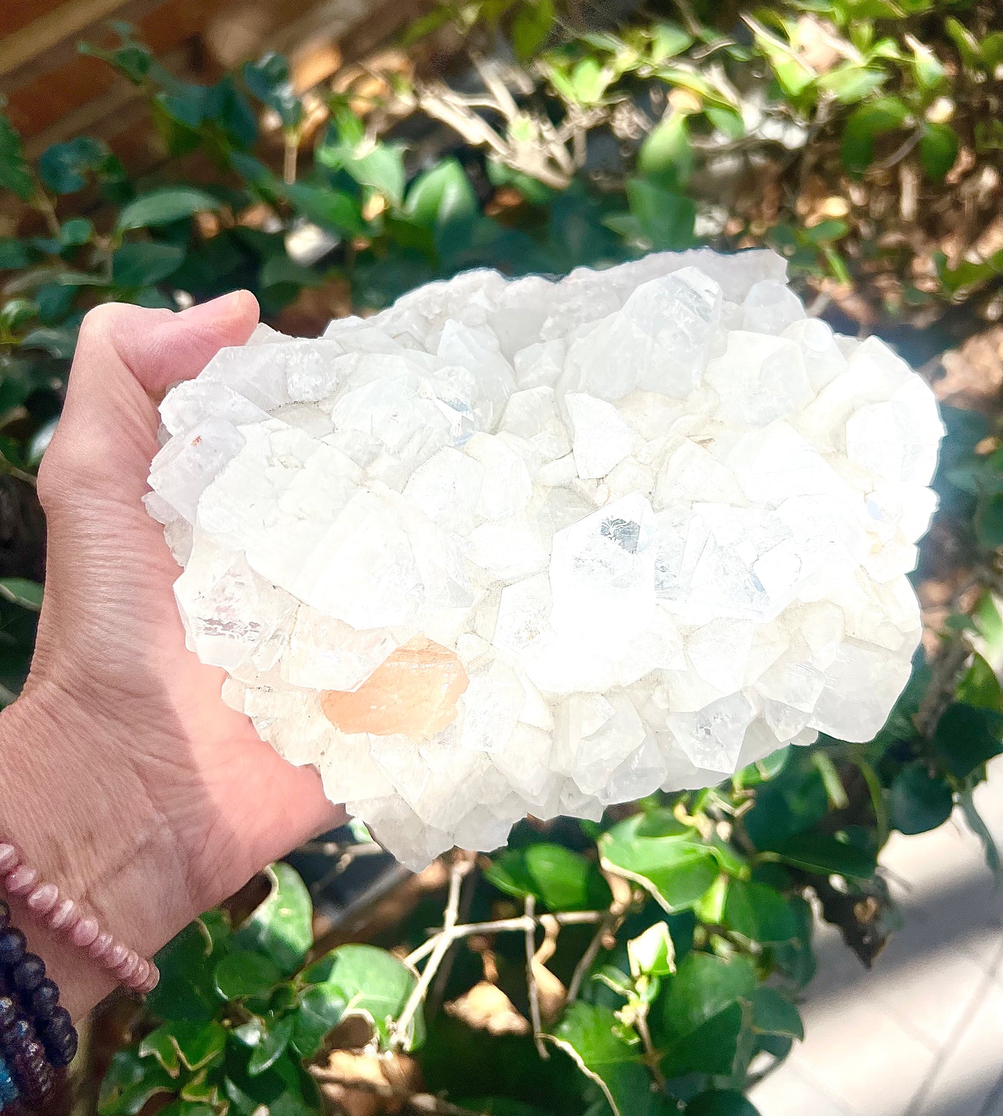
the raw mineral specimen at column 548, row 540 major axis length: 17.0cm
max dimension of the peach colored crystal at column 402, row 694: 3.2cm
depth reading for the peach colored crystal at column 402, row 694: 29.7cm
